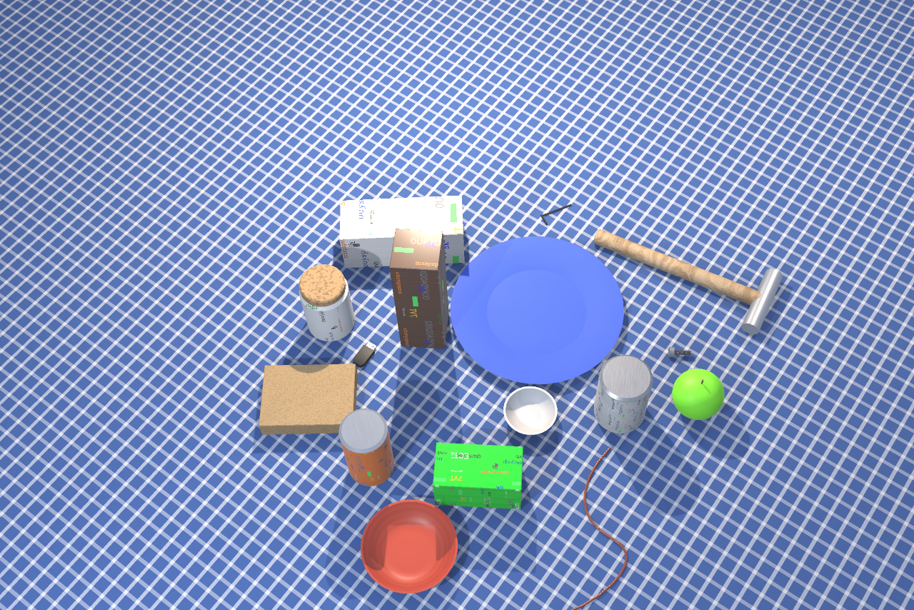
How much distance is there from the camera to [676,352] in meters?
1.671

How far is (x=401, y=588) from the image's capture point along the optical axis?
1.486 m

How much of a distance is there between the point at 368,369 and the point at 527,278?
0.953 ft

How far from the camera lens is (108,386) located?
66.22 inches

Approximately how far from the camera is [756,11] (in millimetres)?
2050

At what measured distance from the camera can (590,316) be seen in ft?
5.621

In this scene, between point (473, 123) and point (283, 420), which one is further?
point (473, 123)

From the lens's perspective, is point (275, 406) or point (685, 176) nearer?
point (275, 406)

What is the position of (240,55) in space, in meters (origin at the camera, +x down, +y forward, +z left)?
(-0.455, 2.033, 0.394)

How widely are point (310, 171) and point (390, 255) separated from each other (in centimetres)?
24.5

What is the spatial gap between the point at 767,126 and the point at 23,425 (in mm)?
1296

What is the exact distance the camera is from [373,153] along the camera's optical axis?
6.242ft

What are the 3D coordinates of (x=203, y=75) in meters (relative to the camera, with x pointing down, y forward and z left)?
(-0.414, 2.010, 0.458)

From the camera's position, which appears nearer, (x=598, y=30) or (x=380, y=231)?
(x=380, y=231)

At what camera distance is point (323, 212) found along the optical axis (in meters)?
1.841

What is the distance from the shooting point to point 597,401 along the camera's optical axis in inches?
62.48

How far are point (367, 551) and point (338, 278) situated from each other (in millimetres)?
397
